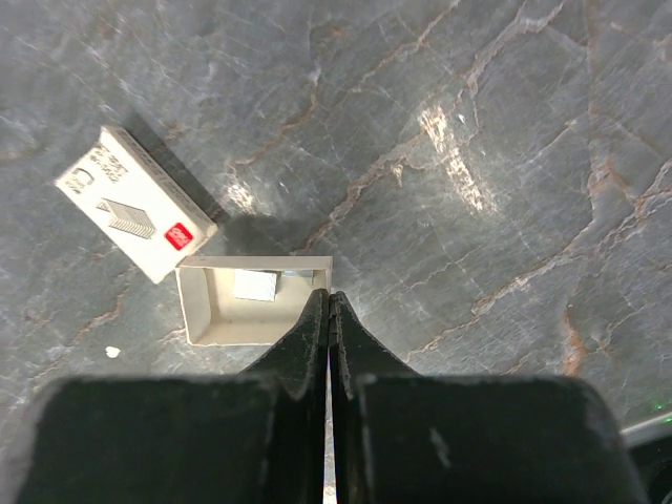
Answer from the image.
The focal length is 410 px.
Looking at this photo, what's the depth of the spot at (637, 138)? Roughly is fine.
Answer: about 143 mm
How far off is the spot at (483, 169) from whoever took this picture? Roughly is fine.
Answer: about 152 mm
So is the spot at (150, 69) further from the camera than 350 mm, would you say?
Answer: no
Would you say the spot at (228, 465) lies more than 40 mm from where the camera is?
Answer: no
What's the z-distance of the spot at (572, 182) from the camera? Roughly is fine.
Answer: about 151 mm
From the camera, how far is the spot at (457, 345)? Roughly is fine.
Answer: about 178 mm
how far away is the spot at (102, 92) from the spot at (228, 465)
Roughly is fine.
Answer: about 168 mm
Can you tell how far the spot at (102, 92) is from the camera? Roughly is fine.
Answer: about 155 mm
